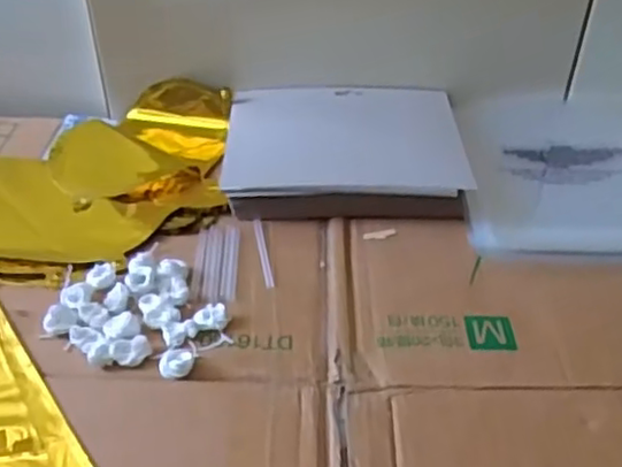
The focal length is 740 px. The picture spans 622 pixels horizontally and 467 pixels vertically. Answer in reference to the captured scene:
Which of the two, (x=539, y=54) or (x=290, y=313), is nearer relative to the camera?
(x=290, y=313)

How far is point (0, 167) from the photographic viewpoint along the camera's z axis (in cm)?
67.0

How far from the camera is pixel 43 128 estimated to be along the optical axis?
2.377ft

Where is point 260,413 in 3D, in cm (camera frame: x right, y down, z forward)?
(-3.2, 11.3, 46.7)

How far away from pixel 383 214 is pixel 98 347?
260 millimetres

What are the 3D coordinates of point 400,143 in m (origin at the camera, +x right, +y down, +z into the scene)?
(0.081, -0.082, 0.666)

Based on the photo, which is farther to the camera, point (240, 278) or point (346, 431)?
point (240, 278)

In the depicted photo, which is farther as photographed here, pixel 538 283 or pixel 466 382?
pixel 538 283

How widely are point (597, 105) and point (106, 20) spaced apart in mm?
495

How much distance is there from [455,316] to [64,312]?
0.909ft

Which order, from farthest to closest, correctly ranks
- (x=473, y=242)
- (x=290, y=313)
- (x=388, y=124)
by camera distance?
1. (x=388, y=124)
2. (x=473, y=242)
3. (x=290, y=313)

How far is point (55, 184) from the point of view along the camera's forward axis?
645 mm

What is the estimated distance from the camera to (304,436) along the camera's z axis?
0.455 meters

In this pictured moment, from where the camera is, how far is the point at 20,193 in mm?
638

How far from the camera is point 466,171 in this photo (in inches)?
24.95

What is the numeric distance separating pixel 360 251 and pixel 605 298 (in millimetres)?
192

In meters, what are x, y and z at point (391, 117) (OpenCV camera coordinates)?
(0.077, -0.110, 0.698)

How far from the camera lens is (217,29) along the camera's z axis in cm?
75.0

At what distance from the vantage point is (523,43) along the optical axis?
715mm

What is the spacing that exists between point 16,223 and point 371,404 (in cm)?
32.9

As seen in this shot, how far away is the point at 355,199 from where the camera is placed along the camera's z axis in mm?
637

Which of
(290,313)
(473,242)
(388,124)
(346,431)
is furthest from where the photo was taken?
(388,124)

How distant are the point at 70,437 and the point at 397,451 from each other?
19.7cm
